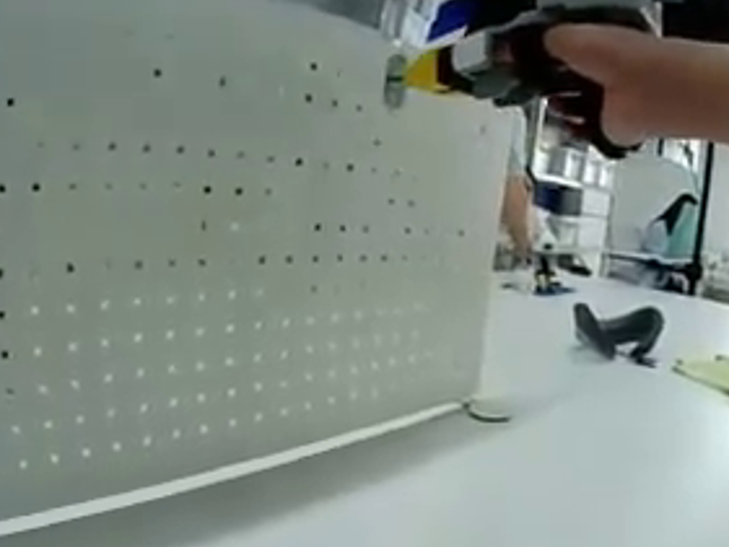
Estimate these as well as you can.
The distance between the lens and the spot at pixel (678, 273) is 197 centimeters.
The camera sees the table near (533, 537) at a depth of 36 centimeters.
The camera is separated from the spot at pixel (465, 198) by 57 centimeters.
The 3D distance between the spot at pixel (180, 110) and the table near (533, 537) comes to 40 centimeters.
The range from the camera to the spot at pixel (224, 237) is 41 centimeters.
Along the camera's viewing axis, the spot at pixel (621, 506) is 40 centimeters out.
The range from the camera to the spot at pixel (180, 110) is 36 centimeters.
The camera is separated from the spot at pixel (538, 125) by 371 centimeters.
